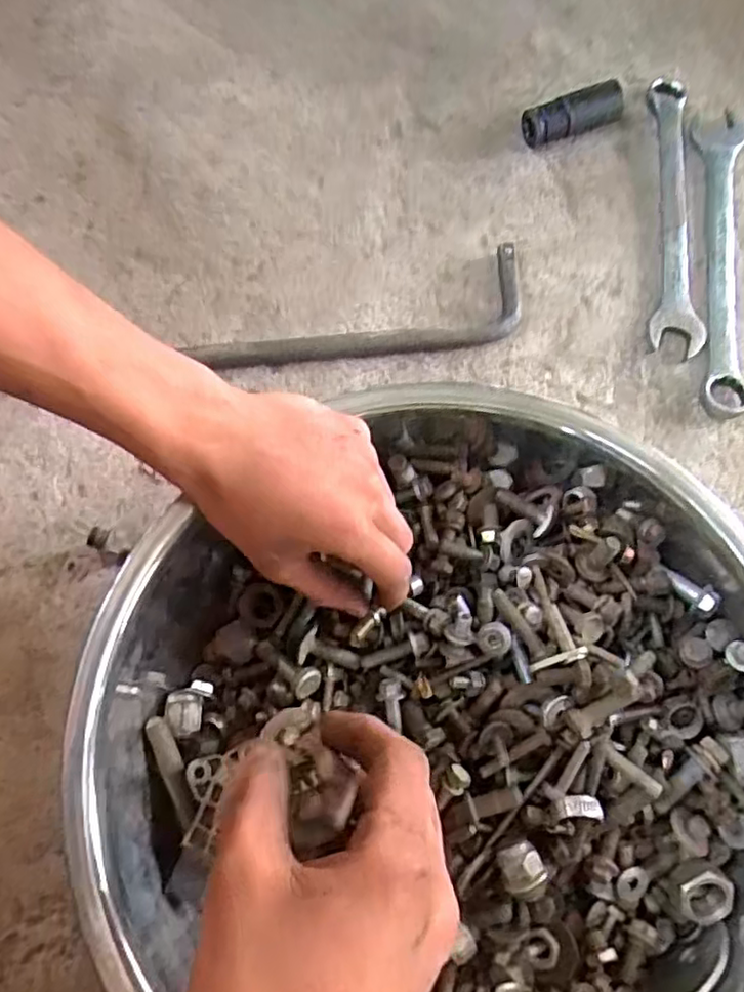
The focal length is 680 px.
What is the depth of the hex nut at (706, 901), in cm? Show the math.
Edge pixels: (707, 870), (706, 927)
Actual size parallel to the image plane ≈ 2.8 cm
Size in the image = sqrt((707 - 706)^2 + (927 - 870)^2) = 57 px
Depth = focal length * actual size / size in the image = 680 * 2.8 / 57 = 33.4 cm
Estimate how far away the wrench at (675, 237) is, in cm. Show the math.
Edge pixels: (682, 85), (684, 359)
Actual size parallel to the image plane ≈ 21.5 cm
Size in the image = sqrt((684 - 682)^2 + (359 - 85)^2) = 274 px
Depth = focal length * actual size / size in the image = 680 * 21.5 / 274 = 53.4 cm
